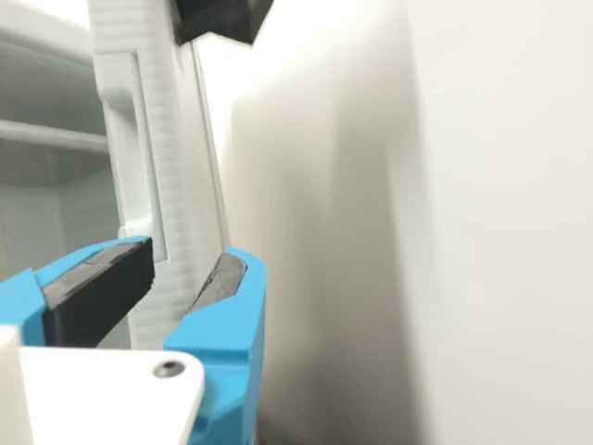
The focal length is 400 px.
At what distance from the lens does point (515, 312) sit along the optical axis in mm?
193

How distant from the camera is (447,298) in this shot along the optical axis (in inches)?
8.68

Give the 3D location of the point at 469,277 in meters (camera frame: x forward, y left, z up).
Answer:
(0.211, -0.088, -0.029)

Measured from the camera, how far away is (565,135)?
6.99 inches

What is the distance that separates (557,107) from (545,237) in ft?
0.191

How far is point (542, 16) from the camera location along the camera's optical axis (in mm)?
185

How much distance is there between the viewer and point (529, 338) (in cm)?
18.8

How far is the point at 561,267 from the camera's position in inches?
7.02

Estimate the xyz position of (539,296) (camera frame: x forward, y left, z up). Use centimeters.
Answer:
(18.5, -10.8, -3.4)

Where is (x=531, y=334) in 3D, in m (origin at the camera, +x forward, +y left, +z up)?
(0.188, -0.106, -0.051)

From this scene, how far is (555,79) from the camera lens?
181mm

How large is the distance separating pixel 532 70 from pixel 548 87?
1.2 centimetres

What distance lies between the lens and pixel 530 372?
7.40 inches

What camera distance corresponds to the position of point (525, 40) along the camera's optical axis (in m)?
0.191
